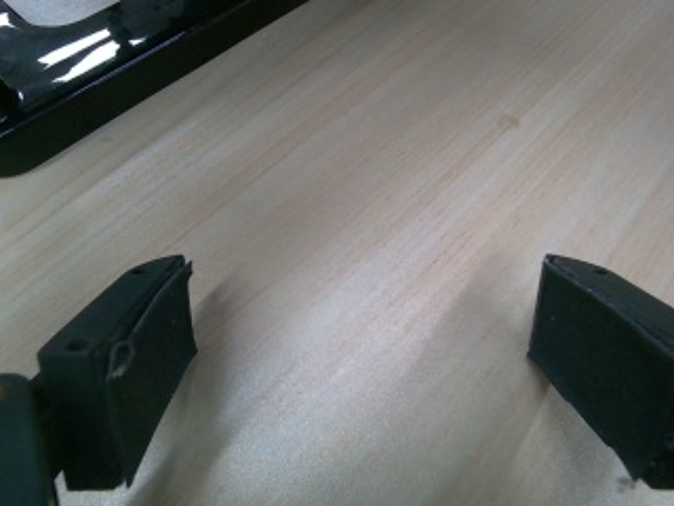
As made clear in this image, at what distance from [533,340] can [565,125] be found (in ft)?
0.238

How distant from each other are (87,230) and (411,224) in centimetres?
8.4

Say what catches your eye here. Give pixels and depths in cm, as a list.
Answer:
- table (399, 159): 13.0 cm

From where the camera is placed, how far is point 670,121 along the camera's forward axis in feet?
0.463

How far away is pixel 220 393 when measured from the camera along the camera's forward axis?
0.319 feet

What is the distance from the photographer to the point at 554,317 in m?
0.083

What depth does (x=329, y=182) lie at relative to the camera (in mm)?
125

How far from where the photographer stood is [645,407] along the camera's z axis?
0.211ft

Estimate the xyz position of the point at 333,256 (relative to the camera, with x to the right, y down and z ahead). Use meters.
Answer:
(-0.001, 0.001, 0.114)

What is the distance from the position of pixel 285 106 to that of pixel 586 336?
102mm

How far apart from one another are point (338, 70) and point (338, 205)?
0.171 feet

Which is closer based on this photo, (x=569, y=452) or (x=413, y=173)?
(x=569, y=452)

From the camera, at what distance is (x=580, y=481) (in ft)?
0.303

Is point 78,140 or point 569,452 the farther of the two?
point 78,140

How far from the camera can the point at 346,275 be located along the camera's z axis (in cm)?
11.2

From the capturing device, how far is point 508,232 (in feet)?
0.392

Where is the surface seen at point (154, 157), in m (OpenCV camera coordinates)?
(-0.051, -0.027, 0.127)

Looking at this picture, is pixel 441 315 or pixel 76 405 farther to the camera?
pixel 441 315
